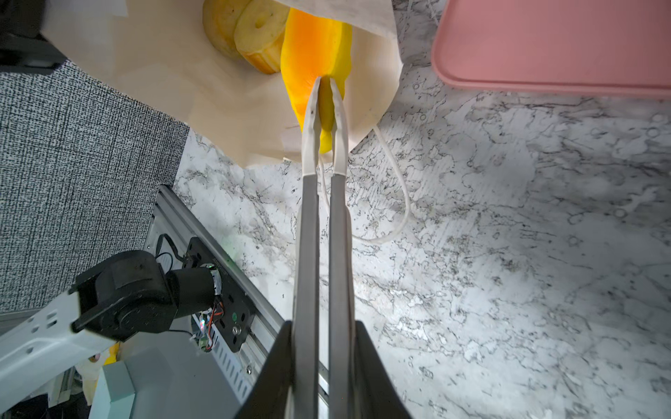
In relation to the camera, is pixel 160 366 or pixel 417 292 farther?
pixel 160 366

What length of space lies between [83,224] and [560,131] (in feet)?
2.42

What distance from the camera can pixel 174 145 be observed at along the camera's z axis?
547 mm

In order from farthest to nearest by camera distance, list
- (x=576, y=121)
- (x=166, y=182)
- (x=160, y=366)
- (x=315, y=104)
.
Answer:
1. (x=166, y=182)
2. (x=160, y=366)
3. (x=576, y=121)
4. (x=315, y=104)

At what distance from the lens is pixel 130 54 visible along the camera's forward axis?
0.536ft

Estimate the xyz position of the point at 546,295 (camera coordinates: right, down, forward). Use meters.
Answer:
(0.148, 0.059, 0.157)

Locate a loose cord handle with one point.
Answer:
[407,201]

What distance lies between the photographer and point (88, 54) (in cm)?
14.4

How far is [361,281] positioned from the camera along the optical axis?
236mm

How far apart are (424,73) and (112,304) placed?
1.249ft

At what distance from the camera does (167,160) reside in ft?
1.80

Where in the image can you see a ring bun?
[250, 32]

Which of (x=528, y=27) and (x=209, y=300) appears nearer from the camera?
(x=528, y=27)

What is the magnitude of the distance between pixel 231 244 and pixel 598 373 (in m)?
0.39

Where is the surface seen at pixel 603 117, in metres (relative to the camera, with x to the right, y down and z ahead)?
(0.179, -0.050, 0.150)

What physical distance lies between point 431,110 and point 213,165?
36.6 cm

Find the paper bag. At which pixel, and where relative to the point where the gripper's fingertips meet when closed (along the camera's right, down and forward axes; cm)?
(145, 72), offset (-13.1, -13.9, 7.8)

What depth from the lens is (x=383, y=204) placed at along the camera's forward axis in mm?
230

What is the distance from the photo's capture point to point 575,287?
150 millimetres

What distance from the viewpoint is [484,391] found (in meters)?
0.17
